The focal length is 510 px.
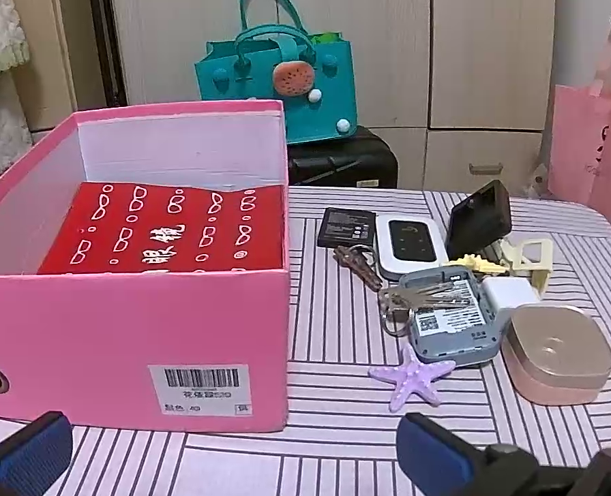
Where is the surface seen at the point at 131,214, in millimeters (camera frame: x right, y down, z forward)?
(-159, -33, 453)

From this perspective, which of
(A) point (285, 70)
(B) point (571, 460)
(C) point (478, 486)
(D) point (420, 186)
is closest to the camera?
(C) point (478, 486)

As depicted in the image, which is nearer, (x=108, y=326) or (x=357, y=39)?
(x=108, y=326)

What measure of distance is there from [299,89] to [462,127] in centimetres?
50.1

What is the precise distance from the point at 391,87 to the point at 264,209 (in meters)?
0.820

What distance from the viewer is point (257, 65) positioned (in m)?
0.917

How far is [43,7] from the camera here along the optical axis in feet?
3.361

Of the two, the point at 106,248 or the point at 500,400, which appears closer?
the point at 500,400

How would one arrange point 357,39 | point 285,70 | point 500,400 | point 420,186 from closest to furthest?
point 500,400, point 285,70, point 357,39, point 420,186

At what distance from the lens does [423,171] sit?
1.279 m

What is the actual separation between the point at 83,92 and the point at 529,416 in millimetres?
1261

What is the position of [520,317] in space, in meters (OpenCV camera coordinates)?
(0.150, 0.044, 0.330)

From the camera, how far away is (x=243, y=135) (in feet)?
1.486

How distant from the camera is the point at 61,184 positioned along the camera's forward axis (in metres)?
0.427

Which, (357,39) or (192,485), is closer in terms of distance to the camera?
(192,485)

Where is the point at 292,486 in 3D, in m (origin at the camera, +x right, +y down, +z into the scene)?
(-0.004, 0.125, 0.250)

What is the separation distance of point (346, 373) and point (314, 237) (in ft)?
0.567

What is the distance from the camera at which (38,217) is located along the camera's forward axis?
0.386 metres

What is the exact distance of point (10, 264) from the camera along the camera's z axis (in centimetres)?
33.7

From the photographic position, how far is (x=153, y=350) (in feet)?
0.791

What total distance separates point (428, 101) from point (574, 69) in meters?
0.397

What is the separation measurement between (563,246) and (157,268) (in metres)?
0.385

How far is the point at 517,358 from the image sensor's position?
1.013ft
